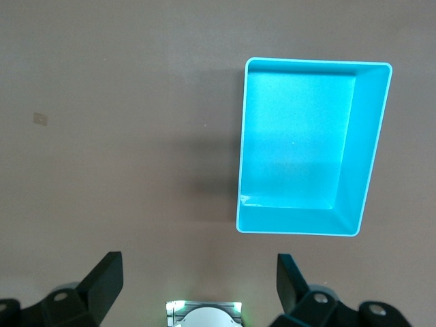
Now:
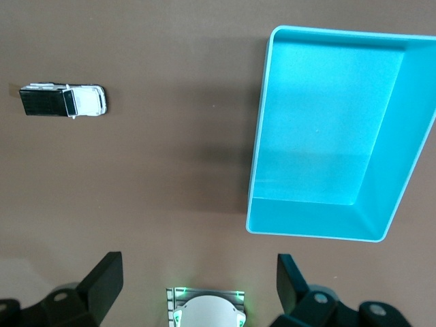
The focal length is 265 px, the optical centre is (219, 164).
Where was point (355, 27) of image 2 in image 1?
[314, 59]
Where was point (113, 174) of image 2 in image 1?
[118, 189]
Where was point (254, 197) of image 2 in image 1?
[243, 203]
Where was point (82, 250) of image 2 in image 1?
[86, 265]
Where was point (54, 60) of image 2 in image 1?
[72, 93]
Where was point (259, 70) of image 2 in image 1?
[240, 95]
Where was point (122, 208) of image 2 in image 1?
[126, 221]
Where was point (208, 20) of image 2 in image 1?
[198, 57]
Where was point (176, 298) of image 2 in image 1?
[175, 313]
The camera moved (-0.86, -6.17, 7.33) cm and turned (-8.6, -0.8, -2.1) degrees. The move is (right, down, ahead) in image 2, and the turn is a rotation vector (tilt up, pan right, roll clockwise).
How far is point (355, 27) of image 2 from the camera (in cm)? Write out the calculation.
Same point in image 1: (314, 59)
Lens distortion: small
Without the rotation = (314, 59) rotated by (8.6, 0.8, 2.1) degrees = (330, 13)
Disparity in x = 330 − 355 = -25 px
Pixels from centre = 330 − 219 = 111 px
Depth = (focal length × move right − pixels from centre × move ahead) / disparity = (265 × (-0.86) − 111 × 7.33) / (-25) = (-227.9 − 813.63) / (-25) = -1041.53 / (-25) = 41.7 cm
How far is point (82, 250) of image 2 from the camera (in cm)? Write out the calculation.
Same point in image 1: (86, 265)
Lens distortion: small
Without the rotation = (86, 265) rotated by (8.6, 0.8, 2.1) degrees = (93, 217)
Disparity in y = 217 − 250 = -33 px
Pixels from centre = 217 − 164 = 53 px
Depth = (focal length × move down − pixels from centre × move ahead) / disparity = (265 × (-6.17) − 53 × 7.33) / (-33) = (-1635.05 − 388.49) / (-33) = -2023.54 / (-33) = 61.3 cm
